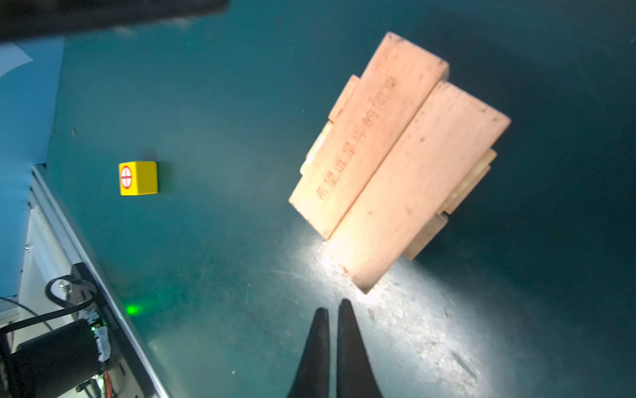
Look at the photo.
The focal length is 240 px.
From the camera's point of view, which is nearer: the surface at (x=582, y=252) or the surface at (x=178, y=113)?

the surface at (x=582, y=252)

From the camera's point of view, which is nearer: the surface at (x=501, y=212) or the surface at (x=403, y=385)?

the surface at (x=501, y=212)

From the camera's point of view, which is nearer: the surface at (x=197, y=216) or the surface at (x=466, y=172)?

the surface at (x=466, y=172)

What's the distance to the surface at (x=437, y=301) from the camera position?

0.125 m

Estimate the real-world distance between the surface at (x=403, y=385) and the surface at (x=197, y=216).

0.188 m

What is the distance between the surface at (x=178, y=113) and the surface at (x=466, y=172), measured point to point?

0.230 m

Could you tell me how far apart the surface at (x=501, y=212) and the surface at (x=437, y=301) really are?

0.051 m

